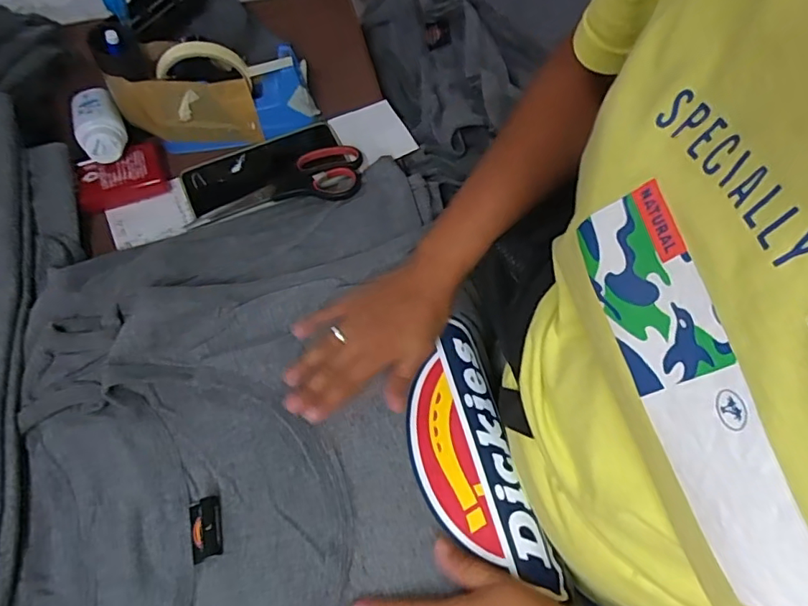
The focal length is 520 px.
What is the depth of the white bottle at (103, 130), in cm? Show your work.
Opposite edges: (84, 90), (111, 163)
Physical size ≈ 7.9 cm
Size in pixels = √((111 - 84)² + (163 - 90)²) = 78 px
Distance from the camera = focal length × physical size / size in pixels = 520 × 7.9 / 78 = 52.7 cm
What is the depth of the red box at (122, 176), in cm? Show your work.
Opposite edges: (78, 192), (166, 164)
Physical size ≈ 9.3 cm
Size in pixels = √((166 - 78)² + (192 - 164)²) = 92 px
Distance from the camera = focal length × physical size / size in pixels = 520 × 9.3 / 92 = 52.6 cm
